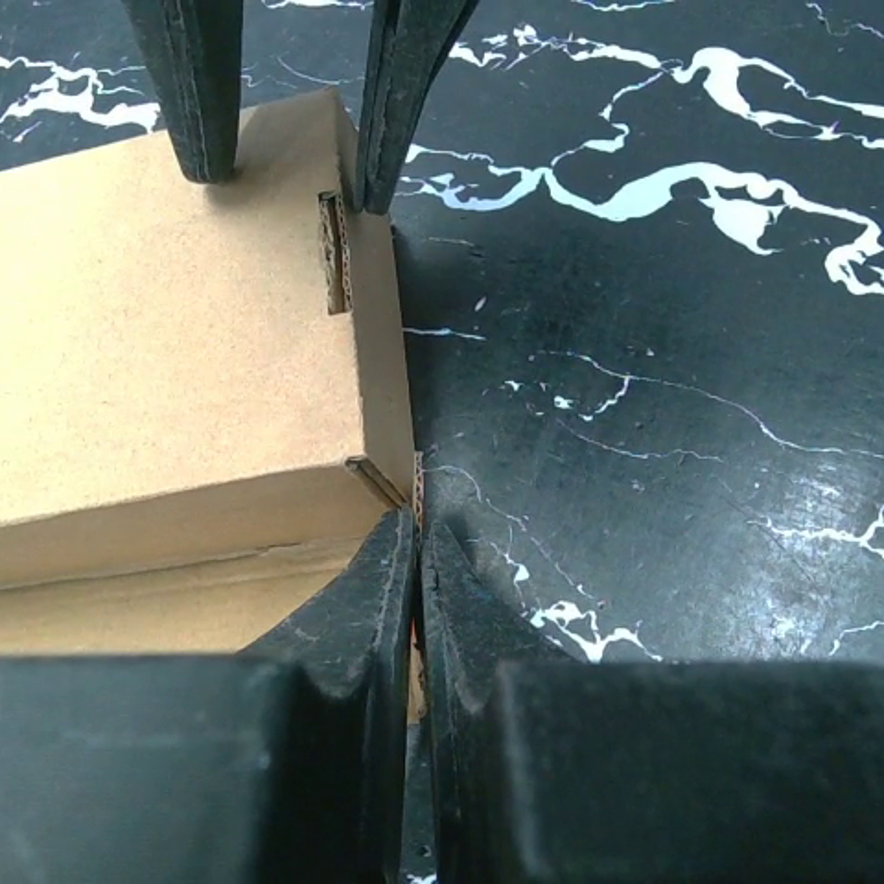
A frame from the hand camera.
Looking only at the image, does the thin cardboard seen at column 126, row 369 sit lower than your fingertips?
No.
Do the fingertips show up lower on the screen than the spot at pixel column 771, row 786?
No.
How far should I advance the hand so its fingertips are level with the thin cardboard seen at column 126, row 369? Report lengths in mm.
26 millimetres.
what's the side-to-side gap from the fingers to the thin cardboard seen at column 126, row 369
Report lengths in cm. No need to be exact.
6 centimetres left.
